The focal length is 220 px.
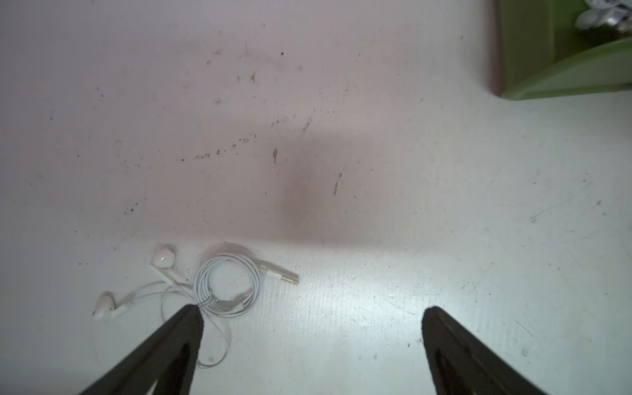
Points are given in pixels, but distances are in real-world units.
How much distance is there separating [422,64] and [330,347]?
9.06 inches

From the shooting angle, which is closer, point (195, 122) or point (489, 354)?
point (489, 354)

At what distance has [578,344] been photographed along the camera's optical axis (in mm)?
179

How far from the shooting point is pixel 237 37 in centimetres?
18.4

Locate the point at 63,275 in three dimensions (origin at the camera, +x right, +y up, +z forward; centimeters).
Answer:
(-20.9, -6.3, 18.1)

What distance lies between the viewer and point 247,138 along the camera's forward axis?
0.598 feet

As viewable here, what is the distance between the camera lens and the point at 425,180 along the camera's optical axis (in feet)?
0.595

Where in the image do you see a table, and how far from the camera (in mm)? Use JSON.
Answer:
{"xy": [444, 205], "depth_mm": 181}

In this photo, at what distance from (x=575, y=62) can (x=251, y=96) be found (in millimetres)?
207

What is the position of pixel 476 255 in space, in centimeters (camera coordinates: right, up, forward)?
(13.0, -4.7, 18.0)

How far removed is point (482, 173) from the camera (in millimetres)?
181

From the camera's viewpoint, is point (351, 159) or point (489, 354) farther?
point (351, 159)

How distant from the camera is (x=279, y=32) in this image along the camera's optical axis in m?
0.184

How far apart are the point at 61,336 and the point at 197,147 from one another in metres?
0.183

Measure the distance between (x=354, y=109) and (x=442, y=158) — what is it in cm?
8.2

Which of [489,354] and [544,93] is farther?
[544,93]

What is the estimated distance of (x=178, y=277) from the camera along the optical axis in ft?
0.593

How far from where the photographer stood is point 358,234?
18.1 centimetres
